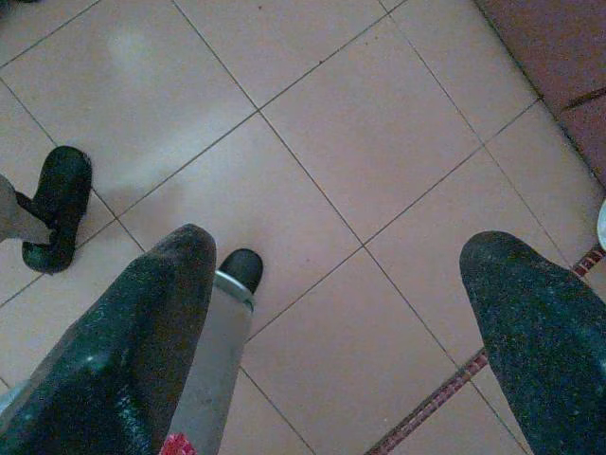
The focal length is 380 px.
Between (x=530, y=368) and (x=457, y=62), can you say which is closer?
(x=530, y=368)

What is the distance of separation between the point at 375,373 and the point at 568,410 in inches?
26.03

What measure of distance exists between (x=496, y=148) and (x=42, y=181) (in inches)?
30.19

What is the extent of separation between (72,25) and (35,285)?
416 mm

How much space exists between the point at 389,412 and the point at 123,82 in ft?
2.341

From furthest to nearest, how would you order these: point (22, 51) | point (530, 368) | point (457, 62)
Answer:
1. point (457, 62)
2. point (22, 51)
3. point (530, 368)

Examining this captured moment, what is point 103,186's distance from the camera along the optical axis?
2.025 ft

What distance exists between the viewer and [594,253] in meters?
0.718

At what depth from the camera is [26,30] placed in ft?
1.960

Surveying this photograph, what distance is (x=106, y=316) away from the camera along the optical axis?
0.061m

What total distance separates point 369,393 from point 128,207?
0.518m

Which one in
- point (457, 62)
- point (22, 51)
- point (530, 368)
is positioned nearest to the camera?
point (530, 368)

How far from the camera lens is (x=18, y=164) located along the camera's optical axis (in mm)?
607

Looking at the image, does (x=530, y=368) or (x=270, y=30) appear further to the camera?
(x=270, y=30)

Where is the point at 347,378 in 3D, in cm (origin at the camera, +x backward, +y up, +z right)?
(-66.9, -27.1, 8.2)

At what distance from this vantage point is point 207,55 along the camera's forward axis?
0.631 metres

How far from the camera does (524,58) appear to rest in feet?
2.258

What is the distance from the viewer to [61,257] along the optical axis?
59.9 cm

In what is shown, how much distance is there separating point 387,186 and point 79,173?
50.6 cm

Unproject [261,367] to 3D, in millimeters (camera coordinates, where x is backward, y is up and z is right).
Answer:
(-652, -245, -67)

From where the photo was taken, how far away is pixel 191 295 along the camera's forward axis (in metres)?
0.083

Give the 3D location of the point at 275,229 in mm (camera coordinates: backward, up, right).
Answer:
(-657, -12, -44)
